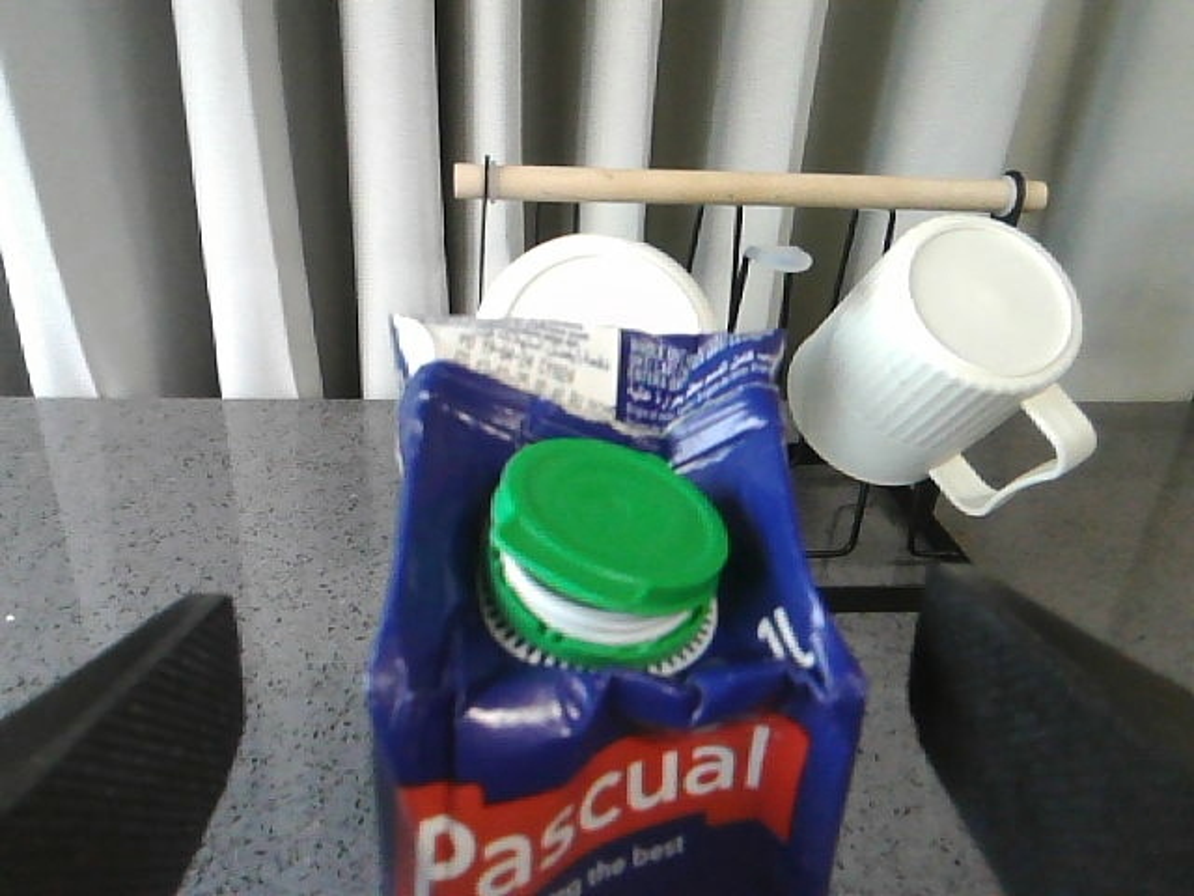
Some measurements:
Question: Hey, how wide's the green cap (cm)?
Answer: Looks like 2.9 cm.

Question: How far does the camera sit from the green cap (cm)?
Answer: The green cap sits about 11.1 cm away.

